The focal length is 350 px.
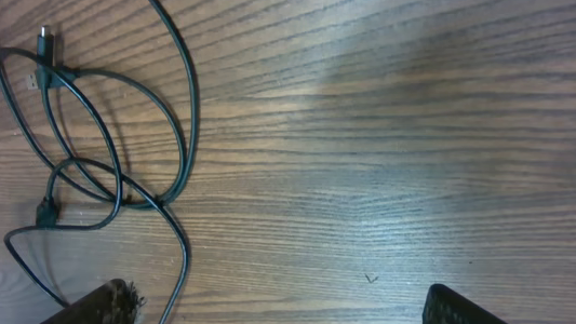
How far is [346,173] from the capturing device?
22.2 centimetres

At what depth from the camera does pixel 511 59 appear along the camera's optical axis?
0.565 feet

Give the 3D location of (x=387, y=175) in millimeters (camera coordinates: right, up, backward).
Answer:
(61, -8, -214)

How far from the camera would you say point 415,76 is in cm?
18.8

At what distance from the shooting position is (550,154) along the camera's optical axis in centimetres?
18.2

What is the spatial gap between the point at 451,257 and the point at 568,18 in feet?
0.467

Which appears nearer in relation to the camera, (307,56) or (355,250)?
(307,56)

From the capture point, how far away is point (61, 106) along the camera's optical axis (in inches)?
10.89

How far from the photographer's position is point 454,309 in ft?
0.258

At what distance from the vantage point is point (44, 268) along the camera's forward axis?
378 millimetres

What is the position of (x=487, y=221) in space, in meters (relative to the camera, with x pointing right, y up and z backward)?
(0.118, -0.036, -0.206)

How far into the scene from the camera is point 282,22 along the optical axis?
0.199m

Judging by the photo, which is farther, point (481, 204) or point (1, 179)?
point (1, 179)

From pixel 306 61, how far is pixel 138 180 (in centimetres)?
16.9

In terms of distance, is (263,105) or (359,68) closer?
(359,68)

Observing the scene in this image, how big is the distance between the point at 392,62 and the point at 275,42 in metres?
0.067

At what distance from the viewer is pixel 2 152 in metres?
0.322

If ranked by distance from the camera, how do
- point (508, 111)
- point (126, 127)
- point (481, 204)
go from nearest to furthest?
point (508, 111)
point (481, 204)
point (126, 127)

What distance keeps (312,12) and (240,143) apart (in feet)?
0.309

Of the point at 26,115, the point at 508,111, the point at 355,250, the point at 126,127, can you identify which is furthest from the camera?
the point at 26,115

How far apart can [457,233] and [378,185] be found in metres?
0.057

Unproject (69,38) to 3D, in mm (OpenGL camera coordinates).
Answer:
(-156, 88, -249)

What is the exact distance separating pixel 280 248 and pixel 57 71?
20.8 centimetres
